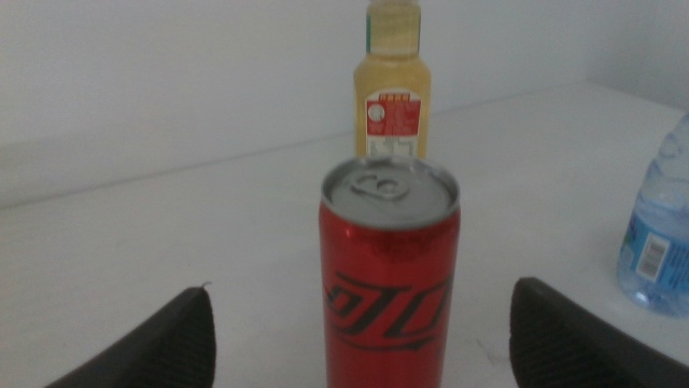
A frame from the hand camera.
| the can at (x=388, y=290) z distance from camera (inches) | 6.8 |
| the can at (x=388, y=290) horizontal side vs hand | right |
